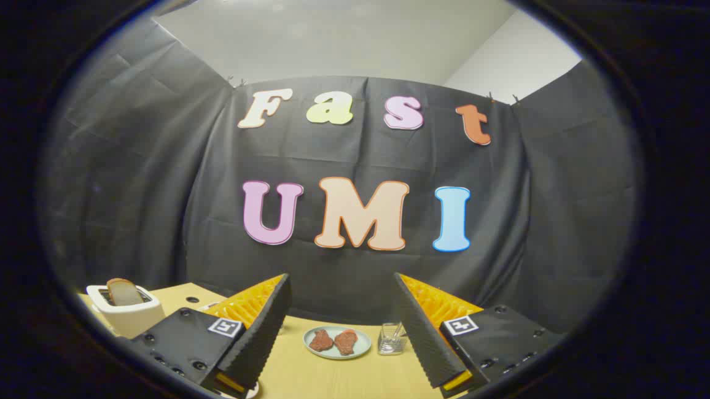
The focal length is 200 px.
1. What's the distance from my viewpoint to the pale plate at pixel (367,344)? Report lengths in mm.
The pale plate at pixel (367,344) sits about 405 mm away.
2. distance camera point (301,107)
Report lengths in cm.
It's 79.5 cm away.
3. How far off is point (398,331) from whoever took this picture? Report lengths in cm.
41.1 cm, roughly.
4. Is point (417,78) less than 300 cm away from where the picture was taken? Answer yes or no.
Yes.
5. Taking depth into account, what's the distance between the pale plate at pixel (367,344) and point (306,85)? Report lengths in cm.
Somewhere around 122.4 cm.
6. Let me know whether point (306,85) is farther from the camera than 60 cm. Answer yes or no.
Yes.
